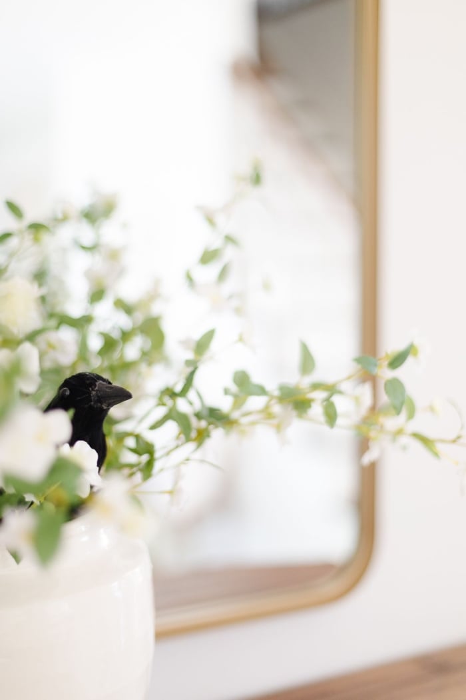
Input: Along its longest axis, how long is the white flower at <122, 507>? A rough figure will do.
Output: Around 50 mm long.
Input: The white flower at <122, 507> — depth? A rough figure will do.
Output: Its depth is about 780 mm.
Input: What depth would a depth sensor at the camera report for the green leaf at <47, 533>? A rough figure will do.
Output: Maybe 717 mm.
